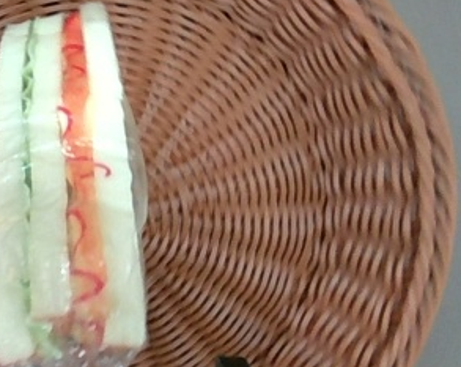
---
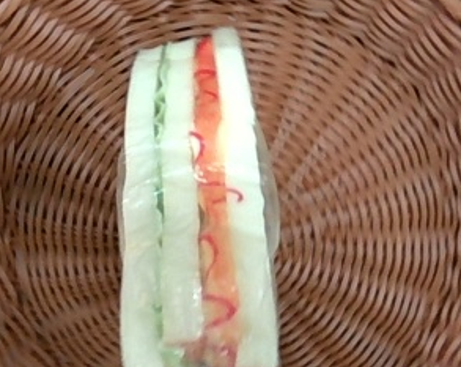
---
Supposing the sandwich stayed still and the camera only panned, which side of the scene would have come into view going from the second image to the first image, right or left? right
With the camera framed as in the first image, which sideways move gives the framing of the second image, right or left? left
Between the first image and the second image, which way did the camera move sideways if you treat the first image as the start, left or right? left
